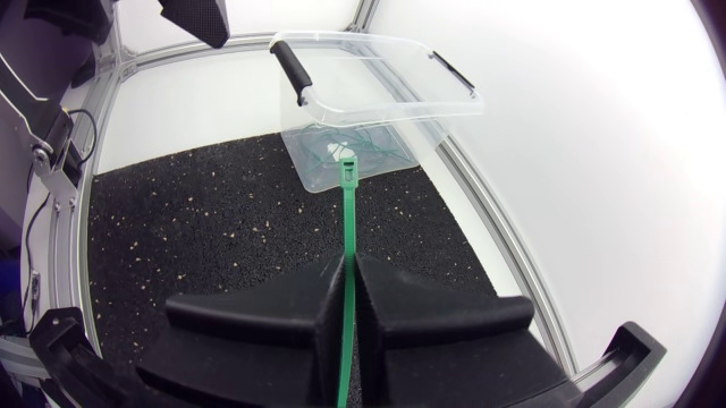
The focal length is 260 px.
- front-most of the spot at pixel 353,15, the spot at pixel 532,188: The spot at pixel 532,188
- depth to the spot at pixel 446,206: 439 mm
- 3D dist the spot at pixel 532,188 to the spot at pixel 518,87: 189 mm
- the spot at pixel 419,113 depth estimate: 270 mm
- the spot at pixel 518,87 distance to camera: 372 mm
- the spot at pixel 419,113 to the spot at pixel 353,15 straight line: 600 mm
